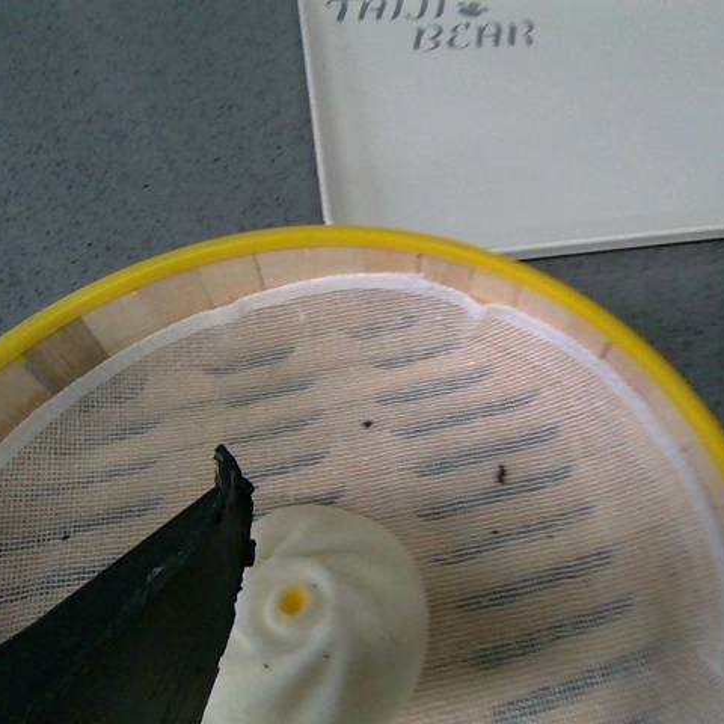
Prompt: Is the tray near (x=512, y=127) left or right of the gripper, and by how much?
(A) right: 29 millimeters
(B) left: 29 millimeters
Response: (A)

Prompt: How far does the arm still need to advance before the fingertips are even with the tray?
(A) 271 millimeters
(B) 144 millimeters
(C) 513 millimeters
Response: (A)

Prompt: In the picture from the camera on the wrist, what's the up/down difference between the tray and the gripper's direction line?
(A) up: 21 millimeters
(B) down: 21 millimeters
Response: (A)

